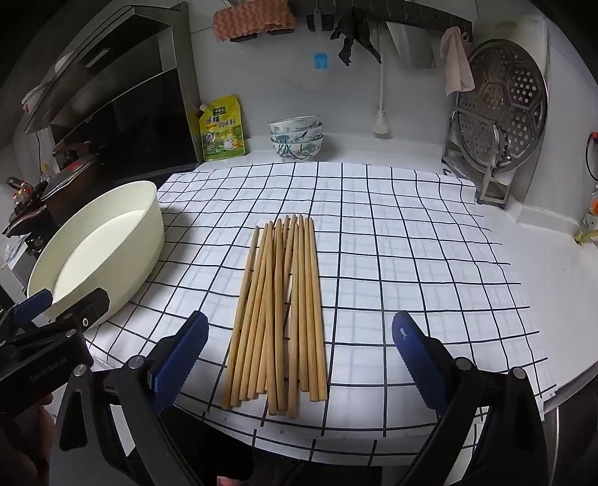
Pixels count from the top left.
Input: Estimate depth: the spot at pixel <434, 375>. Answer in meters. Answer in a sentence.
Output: The depth of the spot at pixel <434, 375> is 0.06 m.
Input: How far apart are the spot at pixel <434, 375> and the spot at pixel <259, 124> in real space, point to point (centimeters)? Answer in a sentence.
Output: The distance of the spot at pixel <434, 375> from the spot at pixel <259, 124> is about 63 cm.
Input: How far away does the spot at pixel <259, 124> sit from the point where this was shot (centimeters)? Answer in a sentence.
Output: Looking through the camera, the spot at pixel <259, 124> is about 53 cm away.
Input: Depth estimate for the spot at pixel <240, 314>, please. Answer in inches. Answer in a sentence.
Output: The estimated depth of the spot at pixel <240, 314> from the camera is 8 in.
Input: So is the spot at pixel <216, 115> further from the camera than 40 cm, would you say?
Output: Yes.
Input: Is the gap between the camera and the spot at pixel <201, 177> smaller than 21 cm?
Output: No.
